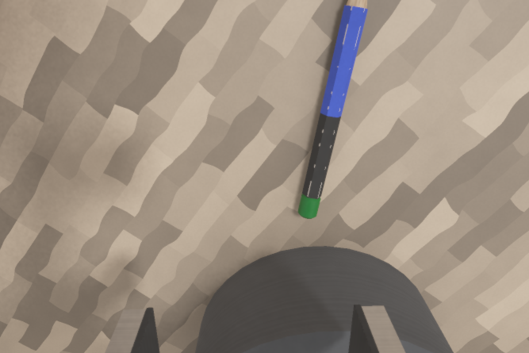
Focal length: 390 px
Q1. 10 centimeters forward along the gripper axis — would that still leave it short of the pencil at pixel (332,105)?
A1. no

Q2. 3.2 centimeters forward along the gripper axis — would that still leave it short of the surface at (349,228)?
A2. yes

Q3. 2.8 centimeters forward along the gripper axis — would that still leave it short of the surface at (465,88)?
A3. yes

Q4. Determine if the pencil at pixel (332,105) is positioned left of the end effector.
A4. no

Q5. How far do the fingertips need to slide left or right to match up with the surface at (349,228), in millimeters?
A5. right: 40

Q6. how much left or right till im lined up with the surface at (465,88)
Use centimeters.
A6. right: 7.4

